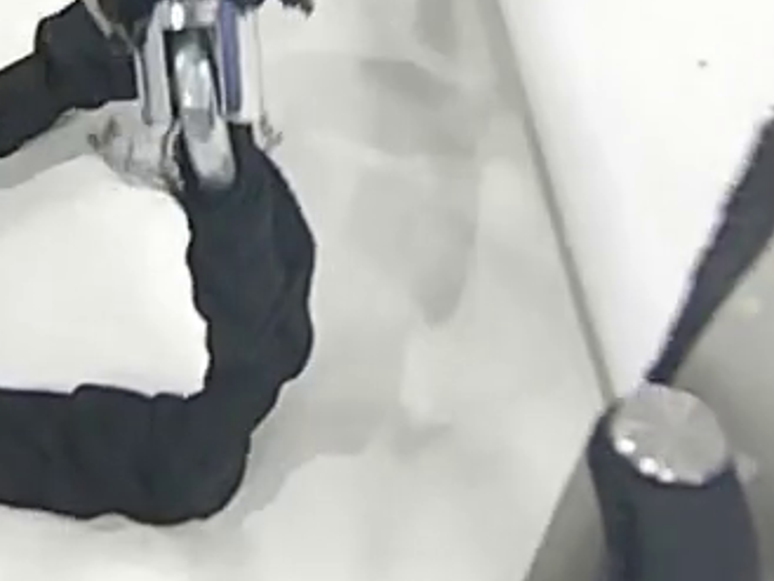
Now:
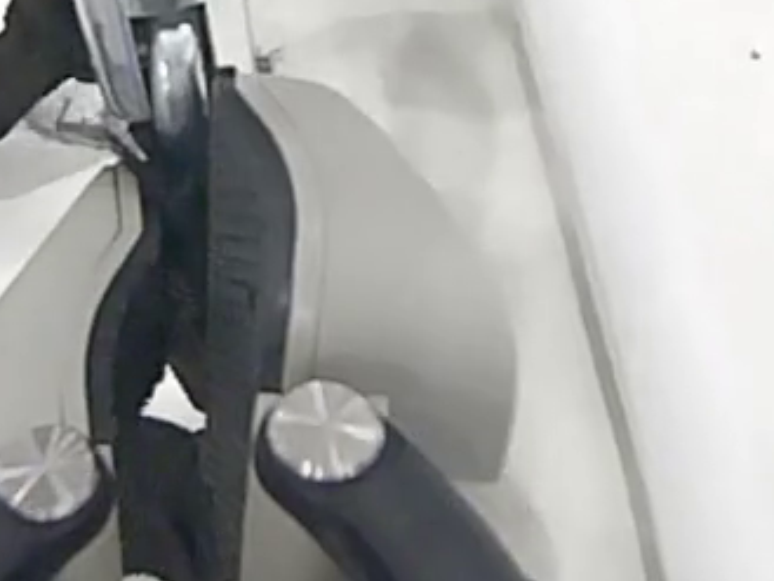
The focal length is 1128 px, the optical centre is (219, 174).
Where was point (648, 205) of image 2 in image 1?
[617, 189]
